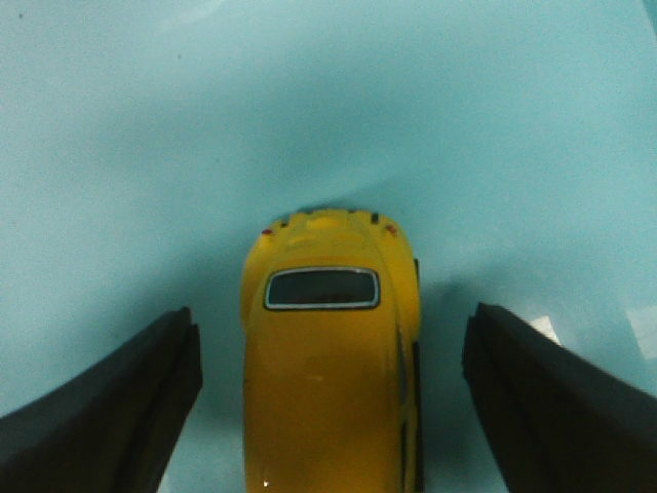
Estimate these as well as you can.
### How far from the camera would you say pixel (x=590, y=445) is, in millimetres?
70

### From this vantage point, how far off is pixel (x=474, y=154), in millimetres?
148

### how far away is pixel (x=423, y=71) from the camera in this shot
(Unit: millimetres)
151

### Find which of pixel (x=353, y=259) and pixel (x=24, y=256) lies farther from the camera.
pixel (x=24, y=256)

